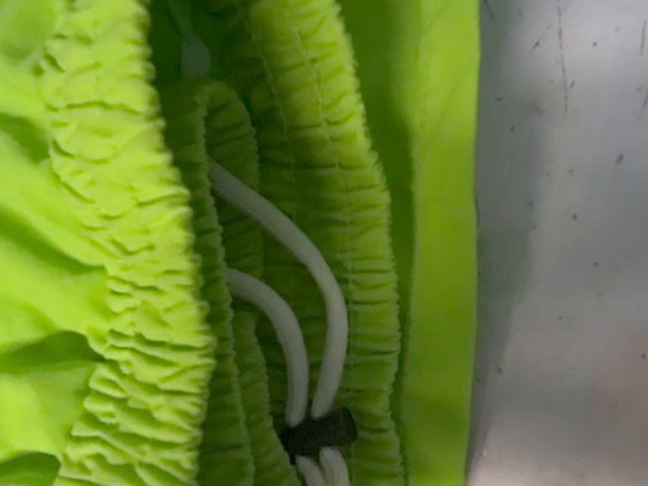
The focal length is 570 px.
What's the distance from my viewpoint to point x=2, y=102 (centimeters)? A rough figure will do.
About 16 centimeters.
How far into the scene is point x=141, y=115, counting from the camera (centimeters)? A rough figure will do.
It's about 11 centimeters away.
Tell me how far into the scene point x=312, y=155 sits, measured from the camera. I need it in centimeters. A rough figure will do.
That's 14 centimeters.
